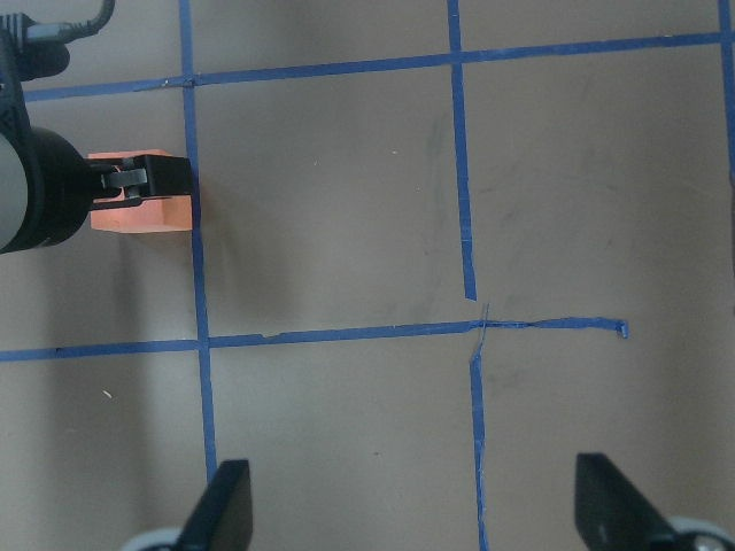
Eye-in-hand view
the orange block side relative to gripper (left/right) ... left
